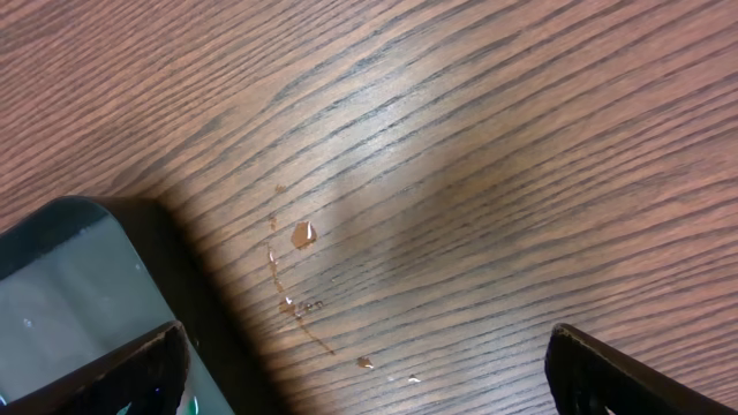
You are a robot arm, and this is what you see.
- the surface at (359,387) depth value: 211 mm
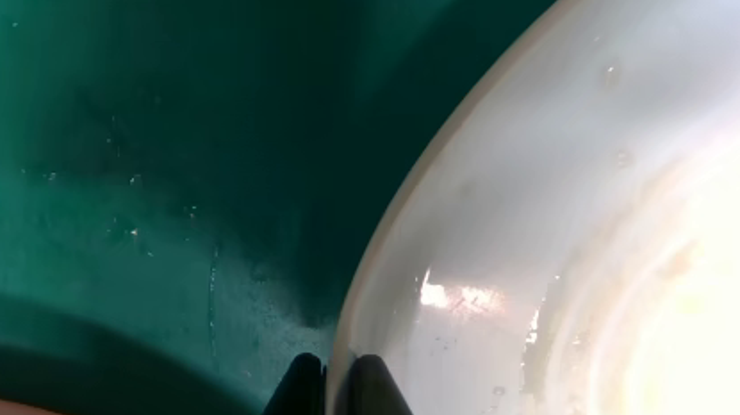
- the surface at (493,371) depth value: 114 mm
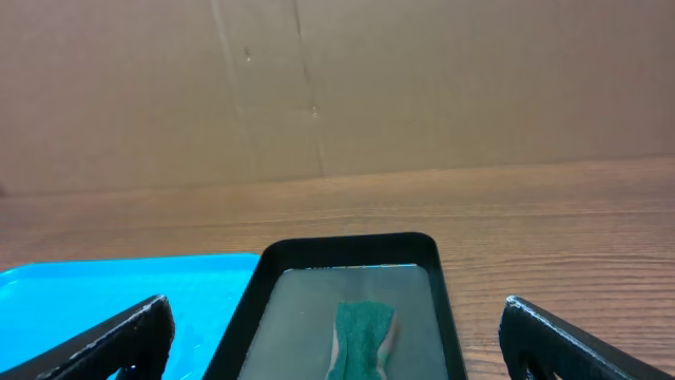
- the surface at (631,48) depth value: 489 mm
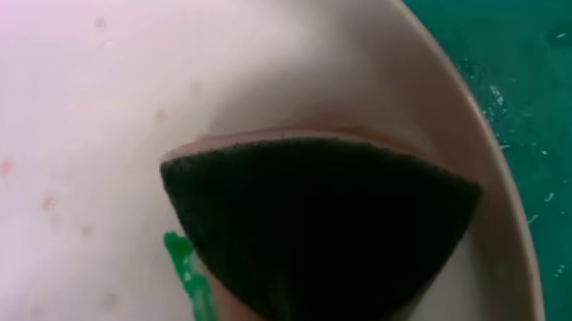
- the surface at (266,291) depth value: 87 mm
